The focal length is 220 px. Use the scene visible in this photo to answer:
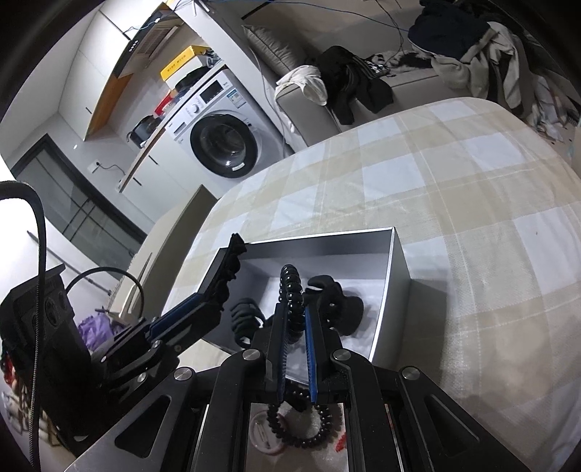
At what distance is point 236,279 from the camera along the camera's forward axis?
0.819 ft

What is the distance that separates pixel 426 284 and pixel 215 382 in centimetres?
16.0

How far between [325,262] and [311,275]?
32 mm

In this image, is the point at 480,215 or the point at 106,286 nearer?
the point at 480,215

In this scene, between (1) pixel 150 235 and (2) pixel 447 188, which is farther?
(1) pixel 150 235

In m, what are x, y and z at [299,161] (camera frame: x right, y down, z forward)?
(0.005, -0.181, 0.422)

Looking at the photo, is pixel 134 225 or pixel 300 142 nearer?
pixel 300 142

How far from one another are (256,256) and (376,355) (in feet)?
0.53

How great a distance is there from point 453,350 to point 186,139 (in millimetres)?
1591

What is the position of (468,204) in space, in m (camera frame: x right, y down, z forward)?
(0.166, -0.046, 0.166)

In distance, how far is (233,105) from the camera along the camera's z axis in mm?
1038

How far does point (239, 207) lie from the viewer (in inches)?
17.62

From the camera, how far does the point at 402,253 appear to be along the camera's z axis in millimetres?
136

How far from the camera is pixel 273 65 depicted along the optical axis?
93.1 cm

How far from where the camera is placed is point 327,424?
123 mm

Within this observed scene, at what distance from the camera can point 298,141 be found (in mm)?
1224

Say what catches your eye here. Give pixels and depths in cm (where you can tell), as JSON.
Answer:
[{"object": "black bead bracelet", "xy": [292, 291]}, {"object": "open grey box", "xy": [396, 291], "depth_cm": 12.2}]

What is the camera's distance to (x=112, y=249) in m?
1.71
